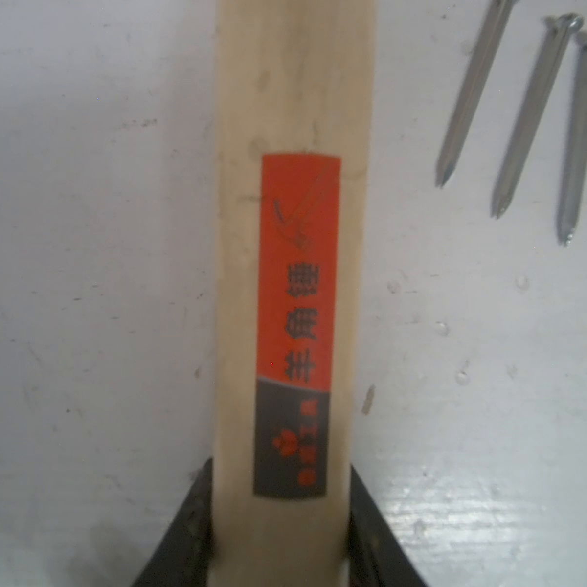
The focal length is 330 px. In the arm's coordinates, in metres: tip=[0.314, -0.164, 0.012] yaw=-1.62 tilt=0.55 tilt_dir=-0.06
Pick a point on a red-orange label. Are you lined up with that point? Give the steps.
Red-orange label: at (299, 264)
Going straight down, the gripper lands at: (275, 473)
Gap right in the picture ≈ 0.004 m
Gap up in the picture ≈ 0.051 m
Picture right, in the arm's axes = (cos(yaw), sin(yaw)) = (cos(-1.62), sin(-1.62)) = (-0.049, -0.999)
Picture up, in the arm's axes = (-sin(yaw), cos(yaw)) = (0.999, -0.049)
Move = gap right * picture right + gap up * picture up = 0.004 * (-0.049, -0.999) + 0.051 * (0.999, -0.049) = (0.051, -0.006) m
Goal = tip + move = (0.314, -0.164) + (0.051, -0.006) = (0.365, -0.170) m
Distance to move = sqrt(0.051^2 + (-0.006)^2) = 0.051 m
Lined up (within 0.02 m)? 0.051 >= 0.02, so no
